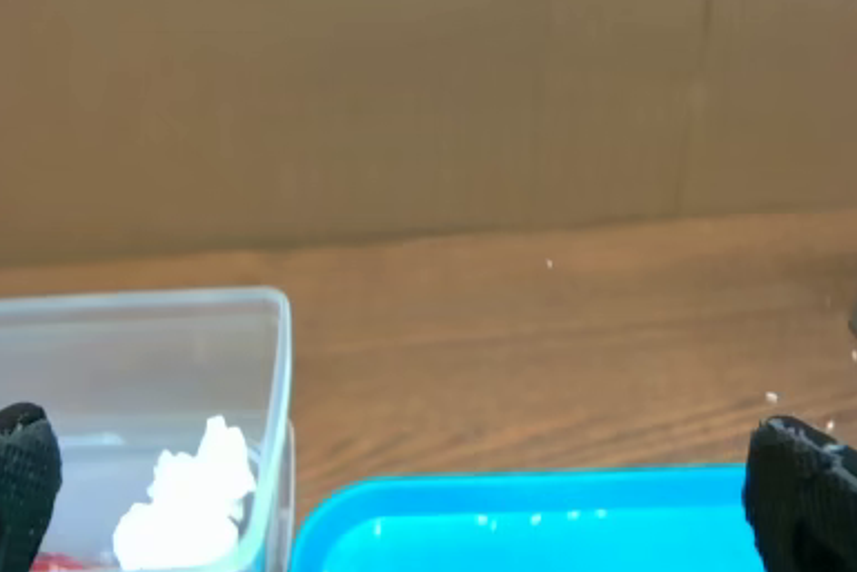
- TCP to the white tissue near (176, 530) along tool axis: 16.3 cm
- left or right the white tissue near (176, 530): left
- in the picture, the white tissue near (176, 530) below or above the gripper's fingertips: below
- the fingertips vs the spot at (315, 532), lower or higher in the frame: higher
